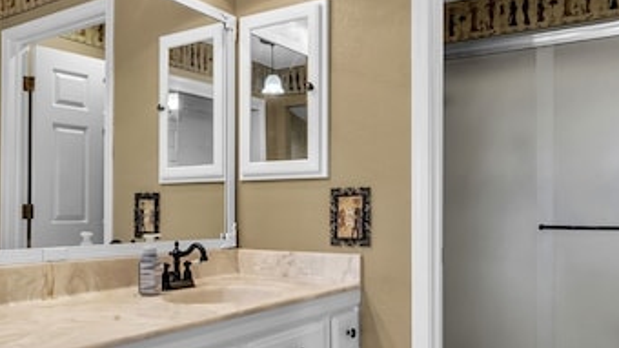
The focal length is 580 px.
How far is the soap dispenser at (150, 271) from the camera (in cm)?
189.7
